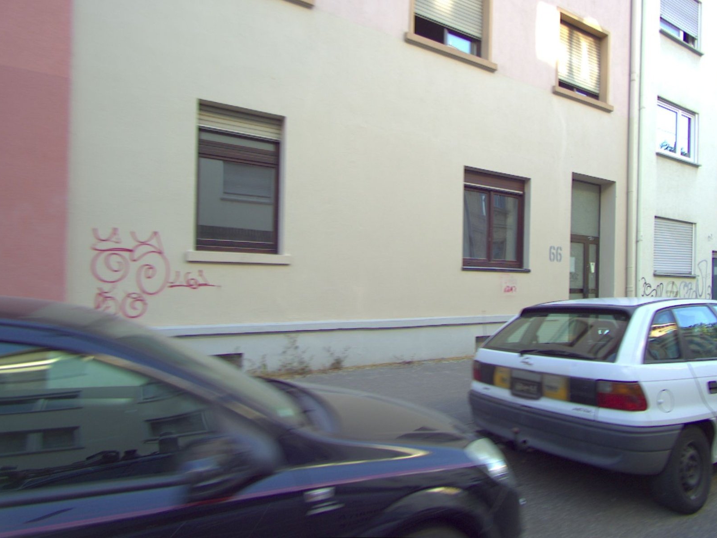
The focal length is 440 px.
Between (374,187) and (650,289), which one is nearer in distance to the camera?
(374,187)

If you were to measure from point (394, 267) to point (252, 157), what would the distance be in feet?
8.41

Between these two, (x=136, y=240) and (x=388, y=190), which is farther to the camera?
(x=388, y=190)

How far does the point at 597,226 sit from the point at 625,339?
7774mm

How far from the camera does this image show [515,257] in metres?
8.32

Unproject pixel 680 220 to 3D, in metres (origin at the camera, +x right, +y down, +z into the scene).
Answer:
(8.26, -1.19, 11.18)

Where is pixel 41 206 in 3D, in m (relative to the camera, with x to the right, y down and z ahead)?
(-3.23, -0.61, 4.57)

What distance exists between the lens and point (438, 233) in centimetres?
717

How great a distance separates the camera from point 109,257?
4.95m

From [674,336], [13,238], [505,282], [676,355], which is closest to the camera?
[676,355]

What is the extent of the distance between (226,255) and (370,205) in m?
2.22

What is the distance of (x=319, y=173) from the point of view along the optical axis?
613 centimetres

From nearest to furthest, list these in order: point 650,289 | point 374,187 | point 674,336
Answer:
point 674,336 < point 374,187 < point 650,289

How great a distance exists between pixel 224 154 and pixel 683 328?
5.20 m

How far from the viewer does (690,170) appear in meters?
11.3

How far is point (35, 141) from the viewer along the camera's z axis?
453 centimetres

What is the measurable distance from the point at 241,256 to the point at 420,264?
9.29 feet

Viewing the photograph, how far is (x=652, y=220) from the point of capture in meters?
10.6

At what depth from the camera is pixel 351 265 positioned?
6.40 meters

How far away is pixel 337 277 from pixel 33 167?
11.9 feet

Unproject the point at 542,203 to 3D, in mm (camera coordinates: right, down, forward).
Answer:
(3525, -1208, 8387)

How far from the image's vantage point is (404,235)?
681 centimetres

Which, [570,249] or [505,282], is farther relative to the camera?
[570,249]
